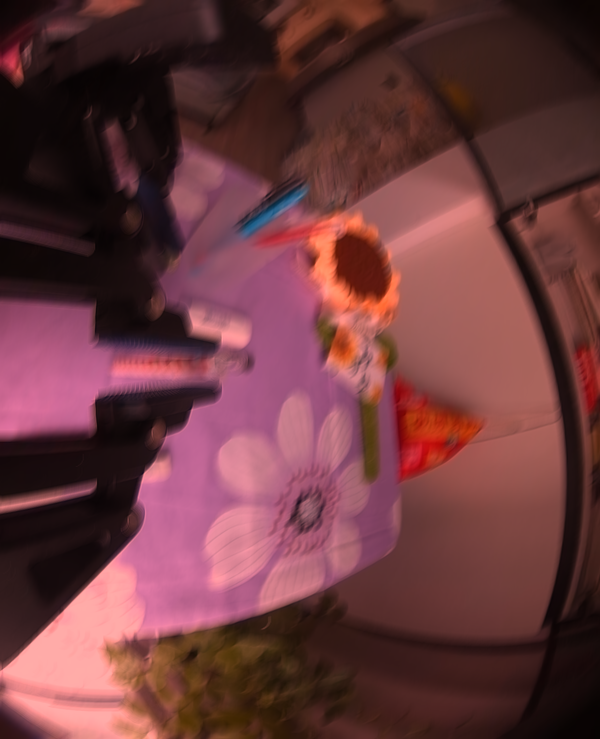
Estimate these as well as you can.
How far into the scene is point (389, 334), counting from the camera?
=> Around 72.1 centimeters
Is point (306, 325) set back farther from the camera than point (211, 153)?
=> No
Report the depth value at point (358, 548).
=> Around 32.3 centimeters
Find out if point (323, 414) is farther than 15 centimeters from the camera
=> Yes
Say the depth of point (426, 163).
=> Around 60.2 centimeters
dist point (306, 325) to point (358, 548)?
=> Around 31.2 centimeters
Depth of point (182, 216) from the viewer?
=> Around 27.8 centimeters
